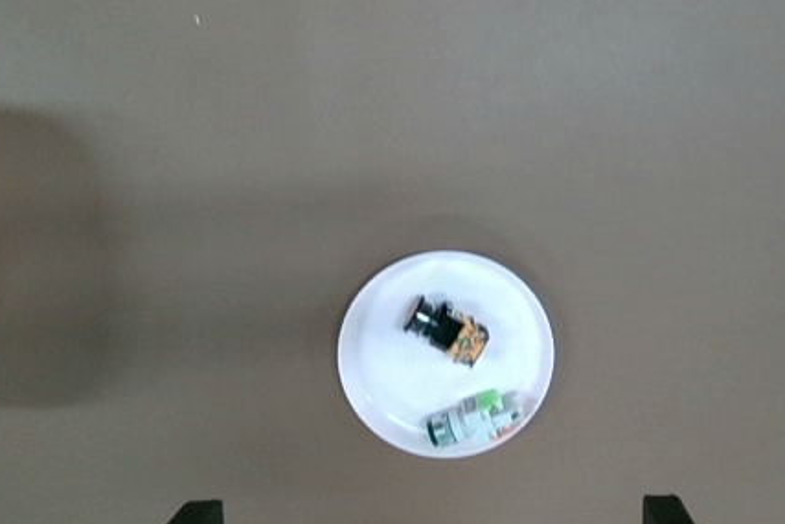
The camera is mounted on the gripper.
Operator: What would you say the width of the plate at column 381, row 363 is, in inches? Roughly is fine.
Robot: Something like 7 in.
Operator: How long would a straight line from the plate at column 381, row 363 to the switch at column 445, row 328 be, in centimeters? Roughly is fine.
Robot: I get 7 cm.
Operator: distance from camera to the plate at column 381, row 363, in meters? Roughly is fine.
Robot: It's about 0.62 m away.
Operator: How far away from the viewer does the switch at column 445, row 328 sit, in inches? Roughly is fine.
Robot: Approximately 23 in.
